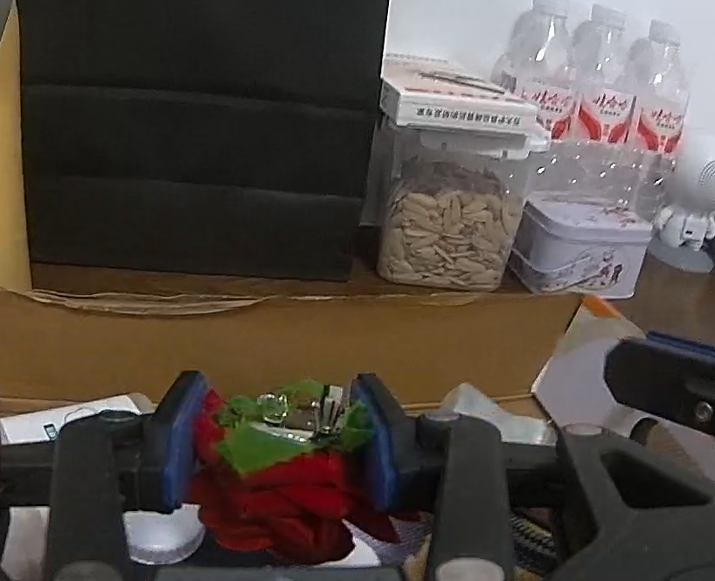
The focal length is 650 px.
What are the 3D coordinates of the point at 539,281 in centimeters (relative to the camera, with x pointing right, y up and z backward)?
(14.1, 0.5, -49.4)

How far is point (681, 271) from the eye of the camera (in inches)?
23.27

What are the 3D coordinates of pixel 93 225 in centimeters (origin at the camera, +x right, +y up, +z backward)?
(-18.4, 4.3, -42.8)

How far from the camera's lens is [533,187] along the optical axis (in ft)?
1.770

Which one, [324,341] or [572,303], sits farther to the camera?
[572,303]

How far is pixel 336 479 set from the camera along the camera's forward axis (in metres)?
0.122

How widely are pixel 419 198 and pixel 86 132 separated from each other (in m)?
0.233

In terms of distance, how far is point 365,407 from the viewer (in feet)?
0.402

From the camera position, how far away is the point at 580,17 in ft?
1.751

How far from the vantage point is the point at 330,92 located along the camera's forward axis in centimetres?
41.4

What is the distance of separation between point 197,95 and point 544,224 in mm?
273

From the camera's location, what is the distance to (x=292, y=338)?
1.007 ft

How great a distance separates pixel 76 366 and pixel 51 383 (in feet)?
0.057

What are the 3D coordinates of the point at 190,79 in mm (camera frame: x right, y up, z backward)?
(-107, 137, -400)

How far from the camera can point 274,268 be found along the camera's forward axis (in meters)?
0.462

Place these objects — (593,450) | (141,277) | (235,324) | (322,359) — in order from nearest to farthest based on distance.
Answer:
(593,450) < (235,324) < (322,359) < (141,277)

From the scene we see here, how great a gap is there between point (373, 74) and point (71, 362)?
26.1 centimetres

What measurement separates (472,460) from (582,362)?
0.269m

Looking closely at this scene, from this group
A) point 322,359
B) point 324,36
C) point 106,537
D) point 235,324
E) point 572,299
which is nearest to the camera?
point 106,537

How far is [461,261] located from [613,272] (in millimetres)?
134

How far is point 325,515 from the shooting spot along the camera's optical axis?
0.122 metres

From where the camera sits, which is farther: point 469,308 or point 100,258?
point 100,258
